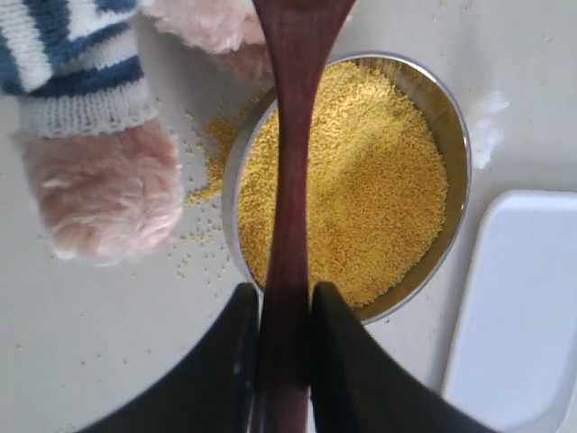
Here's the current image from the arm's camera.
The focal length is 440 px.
Which side should I shove the metal bowl at (411, 77) from, left or right, so it slides out of the frame across the more distant side edge?
Answer: Right.
In which direction, right or left, would the metal bowl at (411, 77) travel across the frame if it were brought toward the middle?
Answer: Left.
